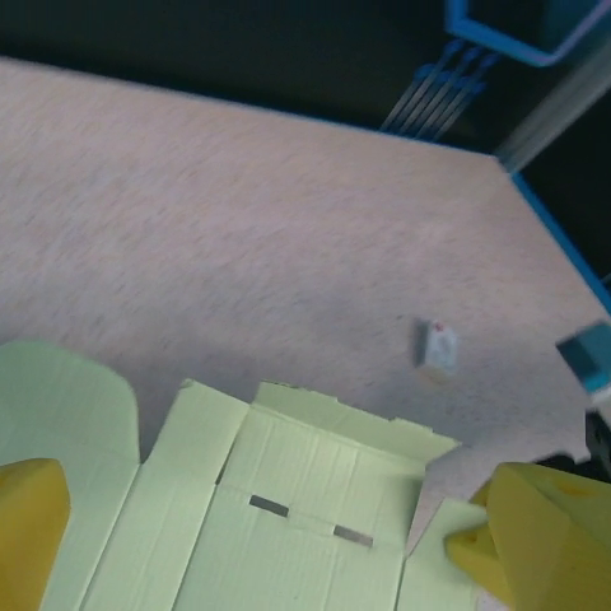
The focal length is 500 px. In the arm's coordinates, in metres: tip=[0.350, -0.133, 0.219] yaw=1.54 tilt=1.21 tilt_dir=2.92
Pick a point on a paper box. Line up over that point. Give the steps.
Paper box: pixel (295, 452)
Spot straight below the gripper: below the image
Error right in the image ≈ 0.076 m
Error up in the image ≈ 0.071 m
Image right, in the arm's axes = (cos(yaw), sin(yaw)) = (cos(1.54), sin(1.54)) = (0.031, 1.000)
Image up, in the arm's axes = (-sin(yaw), cos(yaw)) = (-1.000, 0.031)
Move = error right · image right + error up · image up = 0.076 · (0.031, 1.000) + 0.071 · (-1.000, 0.031) = (-0.069, 0.078) m
New position = tip + move = (0.350, -0.133) + (-0.069, 0.078) = (0.281, -0.055) m
Length of the move = √((-0.069)² + 0.078²) = 0.104 m
Lined up already (within 0.02 m)? 0.104 ≥ 0.02, so no
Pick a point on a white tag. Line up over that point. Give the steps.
White tag: pixel (438, 349)
Spot straight below the gripper: below the image
Error right in the image ≈ 0.250 m
Error up in the image ≈ 0.221 m
Image right, in the arm's axes = (cos(yaw), sin(yaw)) = (cos(1.54), sin(1.54)) = (0.031, 1.000)
Image up, in the arm's axes = (-sin(yaw), cos(yaw)) = (-1.000, 0.031)
Move = error right · image right + error up · image up = 0.250 · (0.031, 1.000) + 0.221 · (-1.000, 0.031) = (-0.213, 0.257) m
New position = tip + move = (0.350, -0.133) + (-0.213, 0.257) = (0.137, 0.124) m
Length of the move = √((-0.213)² + 0.257²) = 0.334 m
Lined up already (within 0.02 m)? 0.334 ≥ 0.02, so no
